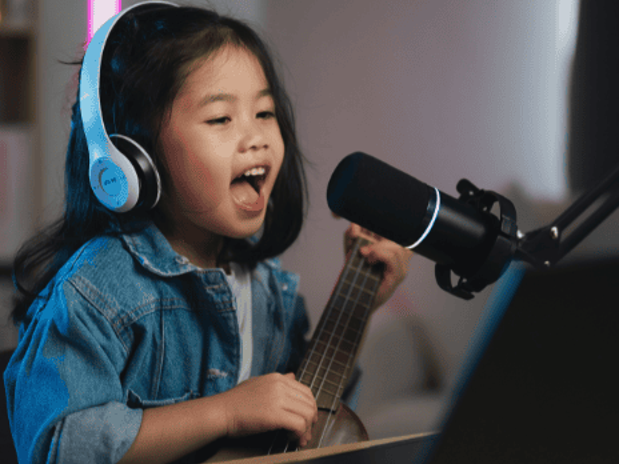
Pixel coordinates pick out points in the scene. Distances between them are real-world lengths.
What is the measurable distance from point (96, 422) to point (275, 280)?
418 millimetres

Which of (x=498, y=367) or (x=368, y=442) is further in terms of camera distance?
(x=368, y=442)

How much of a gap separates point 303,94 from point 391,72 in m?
0.34

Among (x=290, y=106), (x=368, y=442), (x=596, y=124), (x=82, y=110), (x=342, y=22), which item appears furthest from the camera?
(x=342, y=22)

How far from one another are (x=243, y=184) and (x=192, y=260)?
125 mm

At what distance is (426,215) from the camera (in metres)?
0.51

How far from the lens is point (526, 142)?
230 cm

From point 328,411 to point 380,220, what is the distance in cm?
39

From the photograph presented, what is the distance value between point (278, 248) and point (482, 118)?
1.40 meters

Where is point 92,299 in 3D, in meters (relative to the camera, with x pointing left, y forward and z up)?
(0.23, 0.88, -0.07)

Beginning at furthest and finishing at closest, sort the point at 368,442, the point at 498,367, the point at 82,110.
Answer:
the point at 82,110
the point at 368,442
the point at 498,367

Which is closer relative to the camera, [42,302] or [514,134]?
[42,302]

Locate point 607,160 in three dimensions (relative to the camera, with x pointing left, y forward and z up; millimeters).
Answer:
(-764, 2073, 183)

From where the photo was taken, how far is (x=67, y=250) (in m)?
1.03

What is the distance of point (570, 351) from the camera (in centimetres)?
36

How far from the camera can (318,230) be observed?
2.68m

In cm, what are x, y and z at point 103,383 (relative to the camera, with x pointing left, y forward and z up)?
(21, 84, -15)

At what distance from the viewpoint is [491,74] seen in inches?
93.6

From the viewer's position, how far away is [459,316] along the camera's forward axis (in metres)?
2.24

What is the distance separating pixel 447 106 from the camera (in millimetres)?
2467

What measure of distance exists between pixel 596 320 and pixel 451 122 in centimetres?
215

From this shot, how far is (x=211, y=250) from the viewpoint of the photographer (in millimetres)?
1078
